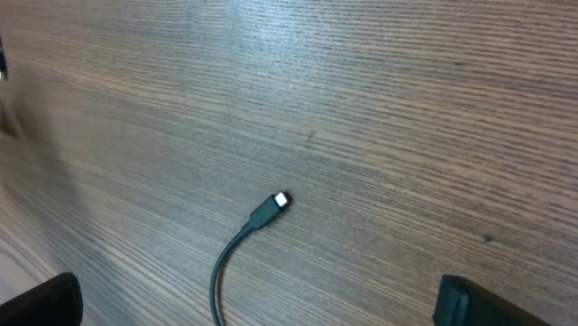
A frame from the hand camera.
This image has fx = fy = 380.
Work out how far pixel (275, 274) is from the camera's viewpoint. 24.3 centimeters.
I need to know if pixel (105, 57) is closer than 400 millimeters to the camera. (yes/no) Yes.
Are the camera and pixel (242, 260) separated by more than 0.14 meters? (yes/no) Yes.
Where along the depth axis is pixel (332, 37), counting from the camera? 20.1 centimeters.
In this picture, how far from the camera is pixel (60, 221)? 35.9 centimeters.
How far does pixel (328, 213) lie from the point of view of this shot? 21.8 centimeters.
